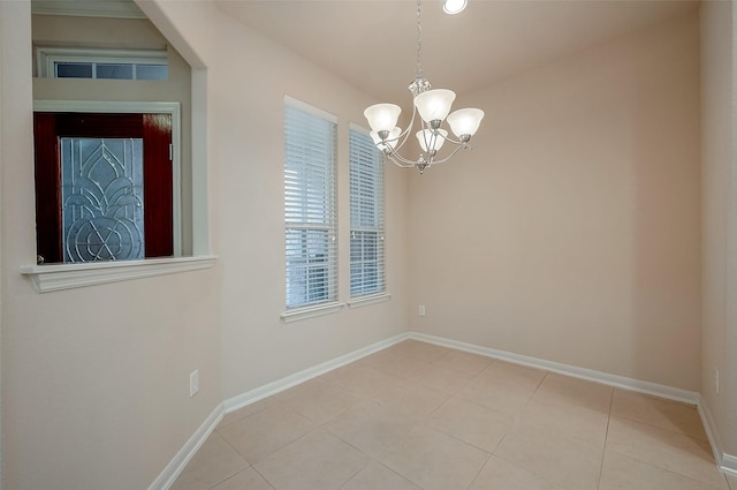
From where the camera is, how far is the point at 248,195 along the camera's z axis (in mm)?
2322

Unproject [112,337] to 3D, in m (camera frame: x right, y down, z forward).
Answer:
(-1.10, 0.40, 1.24)

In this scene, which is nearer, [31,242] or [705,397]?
[31,242]

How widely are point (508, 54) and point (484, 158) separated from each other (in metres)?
0.97

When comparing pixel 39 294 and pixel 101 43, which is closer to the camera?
pixel 39 294

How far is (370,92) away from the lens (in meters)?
3.39

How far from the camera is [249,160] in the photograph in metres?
2.33

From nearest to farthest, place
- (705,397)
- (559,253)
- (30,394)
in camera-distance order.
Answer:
1. (30,394)
2. (705,397)
3. (559,253)

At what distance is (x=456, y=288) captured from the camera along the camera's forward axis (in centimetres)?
348

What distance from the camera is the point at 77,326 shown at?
110 cm

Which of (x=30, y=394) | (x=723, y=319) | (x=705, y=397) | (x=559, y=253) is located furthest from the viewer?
(x=559, y=253)

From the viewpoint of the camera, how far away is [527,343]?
2986 mm

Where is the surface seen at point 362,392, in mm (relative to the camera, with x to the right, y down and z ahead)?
(-54, 1256, 2463)

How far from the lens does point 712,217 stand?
1.89 metres

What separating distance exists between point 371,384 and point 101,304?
2.07 metres

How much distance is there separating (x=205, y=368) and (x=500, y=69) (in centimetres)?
370

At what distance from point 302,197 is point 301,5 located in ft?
4.76

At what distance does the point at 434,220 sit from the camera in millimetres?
3662

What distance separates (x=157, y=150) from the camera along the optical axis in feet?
6.89

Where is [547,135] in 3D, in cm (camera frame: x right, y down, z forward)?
(177, -108, 285)

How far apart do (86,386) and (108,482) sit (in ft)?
1.47

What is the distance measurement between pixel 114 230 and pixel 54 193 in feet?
1.62

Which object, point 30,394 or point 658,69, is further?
point 658,69
